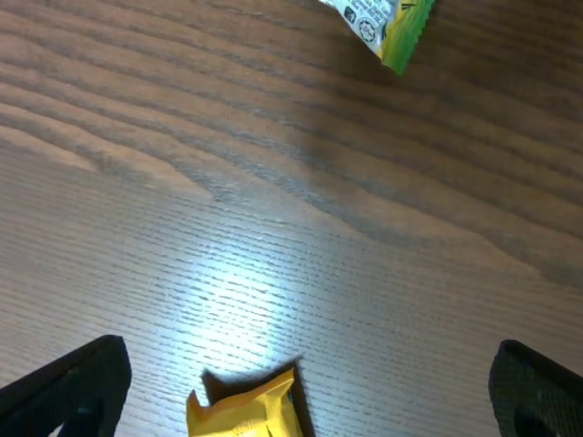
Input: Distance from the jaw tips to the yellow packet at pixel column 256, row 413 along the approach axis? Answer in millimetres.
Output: The axial distance from the jaws to the yellow packet at pixel column 256, row 413 is 56 mm.
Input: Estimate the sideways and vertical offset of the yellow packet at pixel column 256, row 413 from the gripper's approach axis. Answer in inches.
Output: The sideways and vertical offset from the gripper's axis to the yellow packet at pixel column 256, row 413 is 0.9 in to the left and 3.7 in down.
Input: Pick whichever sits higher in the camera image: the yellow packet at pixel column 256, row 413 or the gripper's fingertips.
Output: In the camera image, the gripper's fingertips appear higher than the yellow packet at pixel column 256, row 413.
